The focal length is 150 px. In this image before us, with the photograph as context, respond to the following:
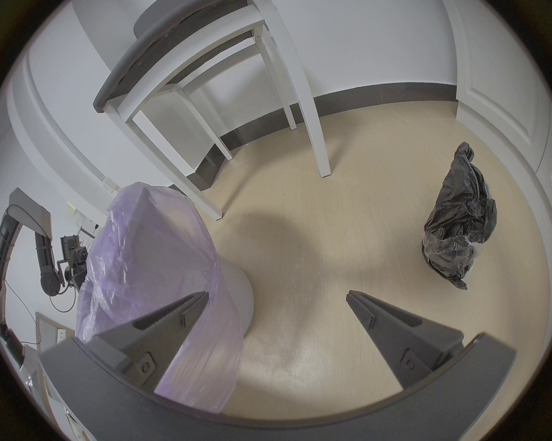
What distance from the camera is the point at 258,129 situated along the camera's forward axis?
641 mm

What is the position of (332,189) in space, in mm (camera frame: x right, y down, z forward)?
(133, -74, 332)

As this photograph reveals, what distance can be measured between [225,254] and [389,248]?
0.352 meters

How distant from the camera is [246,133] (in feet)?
2.160

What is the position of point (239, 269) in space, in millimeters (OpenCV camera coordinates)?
(-71, 95, 281)

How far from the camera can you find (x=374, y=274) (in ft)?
0.671

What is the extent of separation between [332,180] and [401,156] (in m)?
0.207

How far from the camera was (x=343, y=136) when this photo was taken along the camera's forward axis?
42.9 centimetres

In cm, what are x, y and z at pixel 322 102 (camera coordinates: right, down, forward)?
(20.0, -50.5, 51.5)

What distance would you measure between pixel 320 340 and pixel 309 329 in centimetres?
2.5

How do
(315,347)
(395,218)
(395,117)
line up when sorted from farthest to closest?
(395,117), (395,218), (315,347)

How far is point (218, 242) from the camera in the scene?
1.277ft

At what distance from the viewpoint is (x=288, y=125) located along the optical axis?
61.8cm

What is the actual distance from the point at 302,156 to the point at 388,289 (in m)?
0.422

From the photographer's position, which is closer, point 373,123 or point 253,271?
point 253,271

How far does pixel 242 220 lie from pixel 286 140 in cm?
38.3

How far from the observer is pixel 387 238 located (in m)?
0.224

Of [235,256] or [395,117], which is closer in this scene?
[235,256]

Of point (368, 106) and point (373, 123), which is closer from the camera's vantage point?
point (373, 123)

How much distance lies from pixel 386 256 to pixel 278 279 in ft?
0.645

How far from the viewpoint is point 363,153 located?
0.353m

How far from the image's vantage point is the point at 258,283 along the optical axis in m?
0.280

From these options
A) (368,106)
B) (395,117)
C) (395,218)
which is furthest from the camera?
(368,106)
